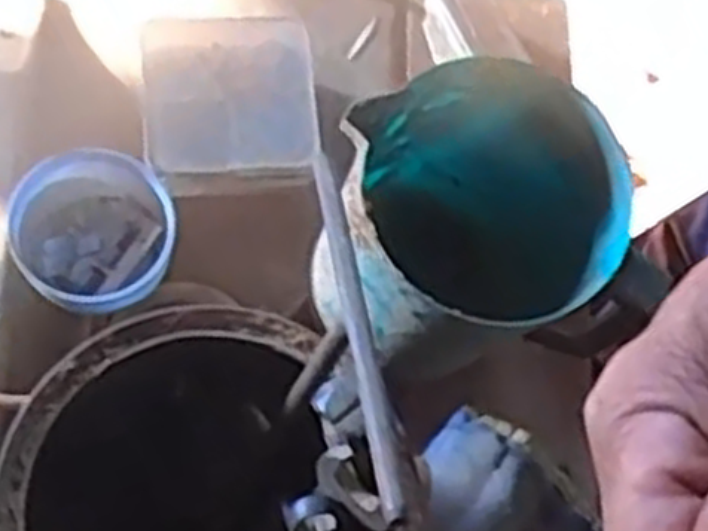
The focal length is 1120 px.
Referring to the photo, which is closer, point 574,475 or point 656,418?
point 656,418

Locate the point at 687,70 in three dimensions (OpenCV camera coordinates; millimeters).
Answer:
(365, -211, 1253)

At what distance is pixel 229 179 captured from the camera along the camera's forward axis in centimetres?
72.0

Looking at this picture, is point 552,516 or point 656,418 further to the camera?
point 552,516

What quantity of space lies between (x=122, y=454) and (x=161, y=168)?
7.05 inches

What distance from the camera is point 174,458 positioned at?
27.17 inches

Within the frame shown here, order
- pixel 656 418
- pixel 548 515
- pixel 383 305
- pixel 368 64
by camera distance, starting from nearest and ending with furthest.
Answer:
pixel 656 418 → pixel 383 305 → pixel 548 515 → pixel 368 64

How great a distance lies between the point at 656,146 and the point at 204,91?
658 mm

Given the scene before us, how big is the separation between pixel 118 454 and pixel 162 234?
0.138 m

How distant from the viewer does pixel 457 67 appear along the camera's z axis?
55.1 centimetres

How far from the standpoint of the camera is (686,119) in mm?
1242

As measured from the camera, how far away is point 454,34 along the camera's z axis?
76.3cm

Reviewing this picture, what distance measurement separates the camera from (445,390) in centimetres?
71.5

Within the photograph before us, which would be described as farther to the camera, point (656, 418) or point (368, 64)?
point (368, 64)

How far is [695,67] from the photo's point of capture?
4.114 feet

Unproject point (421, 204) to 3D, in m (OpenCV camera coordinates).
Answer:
(0.051, -0.045, 0.847)

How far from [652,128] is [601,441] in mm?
1075

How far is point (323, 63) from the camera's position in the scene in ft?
2.663

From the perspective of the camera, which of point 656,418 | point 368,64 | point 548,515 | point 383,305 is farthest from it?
point 368,64

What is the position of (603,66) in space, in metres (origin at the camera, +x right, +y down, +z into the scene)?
(0.272, -0.215, 1.251)

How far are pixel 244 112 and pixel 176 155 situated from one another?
5.6 cm

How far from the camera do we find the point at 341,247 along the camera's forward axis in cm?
47.9

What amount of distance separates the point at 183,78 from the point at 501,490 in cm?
32.9
